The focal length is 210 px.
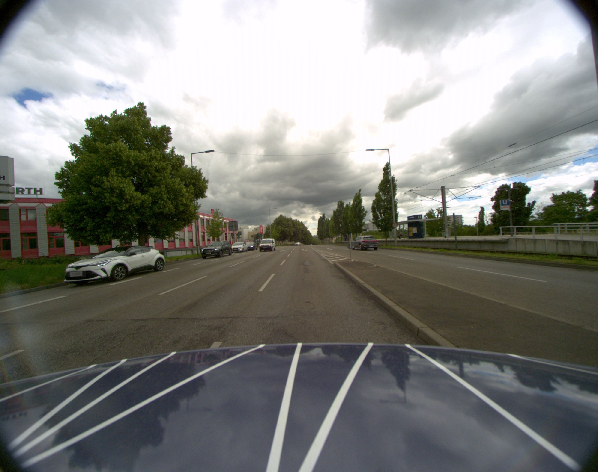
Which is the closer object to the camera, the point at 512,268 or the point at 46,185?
the point at 512,268

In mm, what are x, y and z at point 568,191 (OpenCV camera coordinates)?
(70766, -12382, 55463)

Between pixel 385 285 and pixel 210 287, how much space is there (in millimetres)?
5967

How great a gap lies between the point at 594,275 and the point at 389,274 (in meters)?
6.84

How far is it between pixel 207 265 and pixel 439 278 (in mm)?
13166

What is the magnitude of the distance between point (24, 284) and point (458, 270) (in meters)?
17.9

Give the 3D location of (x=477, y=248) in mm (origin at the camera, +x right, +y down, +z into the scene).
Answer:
(16588, 974, 19619)

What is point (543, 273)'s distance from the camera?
7866 millimetres

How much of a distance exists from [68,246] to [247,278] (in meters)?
31.9

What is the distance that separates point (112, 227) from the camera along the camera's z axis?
14.5 m

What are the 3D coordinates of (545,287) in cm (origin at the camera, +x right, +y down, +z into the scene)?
(703, 142, 602)

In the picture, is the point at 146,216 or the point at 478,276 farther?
the point at 146,216

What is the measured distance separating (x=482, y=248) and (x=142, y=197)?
90.9 ft

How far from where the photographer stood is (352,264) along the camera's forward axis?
11.0 m

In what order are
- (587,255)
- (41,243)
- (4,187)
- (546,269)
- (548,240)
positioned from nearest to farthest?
(546,269) < (587,255) < (548,240) < (4,187) < (41,243)

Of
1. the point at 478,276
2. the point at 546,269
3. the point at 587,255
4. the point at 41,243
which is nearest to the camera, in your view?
the point at 478,276

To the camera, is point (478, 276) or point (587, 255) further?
point (587, 255)

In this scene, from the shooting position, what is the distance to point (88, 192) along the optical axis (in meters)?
13.5

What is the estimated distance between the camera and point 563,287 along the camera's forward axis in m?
5.94

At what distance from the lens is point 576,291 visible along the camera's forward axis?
18.3 ft

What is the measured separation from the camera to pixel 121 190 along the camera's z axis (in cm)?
1208

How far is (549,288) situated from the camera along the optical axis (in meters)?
5.89

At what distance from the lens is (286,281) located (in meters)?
8.19
